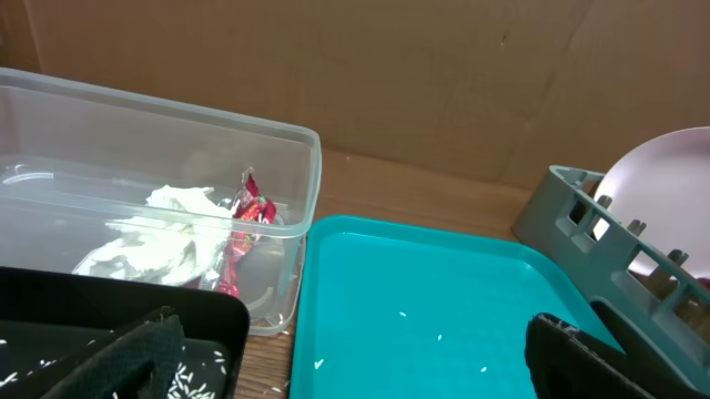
How far away does the spot at 115,197 sit from the point where this was shot, in centimetres? Reply in plain English.

It's 37.5 centimetres away.

How far away does the spot at 393,115 sit from the point where this was shot, in centimetres? Reply in plain English.

It's 58.8 centimetres away.

How far away does the spot at 404,344 sit from the point where this was shot, in centimetres? Reply in plain English.

It's 30.0 centimetres away.

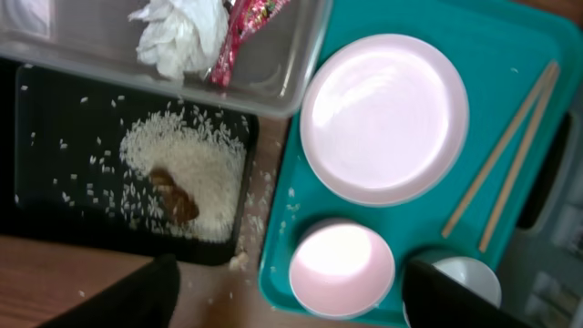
How far away does the spot at 196,295 sit from the point where this was shot, in centimetres? Reply in plain English.

It's 38.3 centimetres away.

How far away does the spot at 357,235 sit from the point where this was shot, in centimetres? Reply in plain English.

It's 35.5 centimetres away.

How far away does the spot at 64,133 sit from the point where this was shot, in centimetres? Reply in plain English.

It's 31.8 centimetres away.

